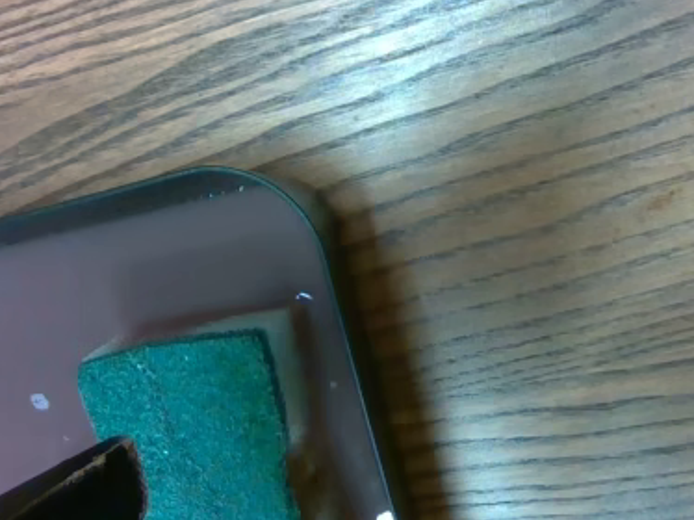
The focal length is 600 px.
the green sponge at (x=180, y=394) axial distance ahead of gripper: 56 mm.
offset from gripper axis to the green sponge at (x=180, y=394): Left: 66 mm, then down: 30 mm.
